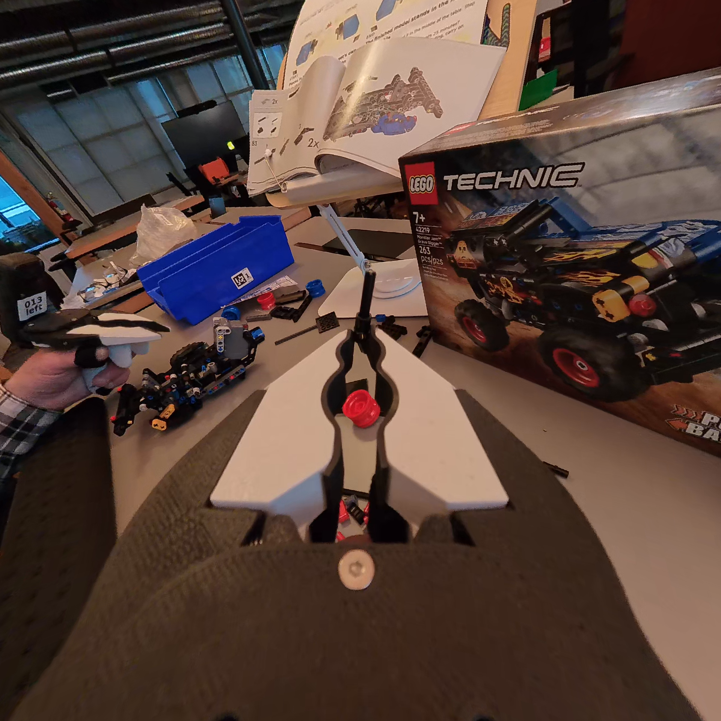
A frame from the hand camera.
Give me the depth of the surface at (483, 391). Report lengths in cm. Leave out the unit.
28.4
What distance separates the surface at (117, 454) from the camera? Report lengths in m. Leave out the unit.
0.376
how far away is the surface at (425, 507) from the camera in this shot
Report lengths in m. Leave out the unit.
0.067
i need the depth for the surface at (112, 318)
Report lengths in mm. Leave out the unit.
418
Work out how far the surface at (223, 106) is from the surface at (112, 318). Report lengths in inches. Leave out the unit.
250.9
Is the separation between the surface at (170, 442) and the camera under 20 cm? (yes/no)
No
